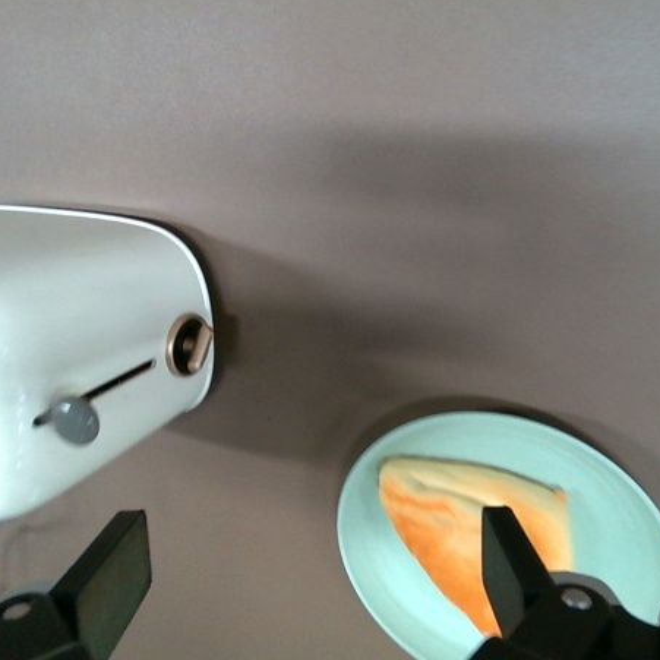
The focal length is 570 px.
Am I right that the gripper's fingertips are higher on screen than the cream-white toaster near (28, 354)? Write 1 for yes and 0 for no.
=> 0
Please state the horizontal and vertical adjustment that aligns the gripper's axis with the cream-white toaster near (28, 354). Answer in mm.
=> 137 mm left and 21 mm up
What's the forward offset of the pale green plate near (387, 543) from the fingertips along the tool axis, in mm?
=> 209 mm
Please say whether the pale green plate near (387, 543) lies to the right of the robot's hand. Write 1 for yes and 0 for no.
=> 1
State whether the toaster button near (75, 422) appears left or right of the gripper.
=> left
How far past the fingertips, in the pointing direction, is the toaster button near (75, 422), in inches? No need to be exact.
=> 3 in
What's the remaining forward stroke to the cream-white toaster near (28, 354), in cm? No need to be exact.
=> 10 cm
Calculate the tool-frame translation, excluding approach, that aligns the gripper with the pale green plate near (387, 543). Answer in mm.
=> 29 mm right and 132 mm down
